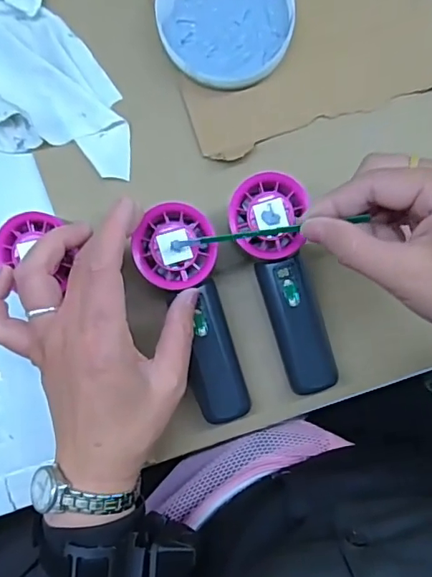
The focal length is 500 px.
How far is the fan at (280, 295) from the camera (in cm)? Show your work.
Edges: (262, 171), (300, 395)
Actual size ≈ 16.5 cm
Apparent size = sqrt((300 - 262)^2 + (395 - 171)^2) = 227 px
Distance from the camera = focal length * actual size / apparent size = 500 * 16.5 / 227 = 36.3 cm
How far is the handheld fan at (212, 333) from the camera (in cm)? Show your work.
Edges: (163, 203), (218, 424)
Actual size ≈ 16.0 cm
Apparent size = sqrt((218 - 163)^2 + (424 - 203)^2) = 228 px
Distance from the camera = focal length * actual size / apparent size = 500 * 16.0 / 228 = 35.1 cm
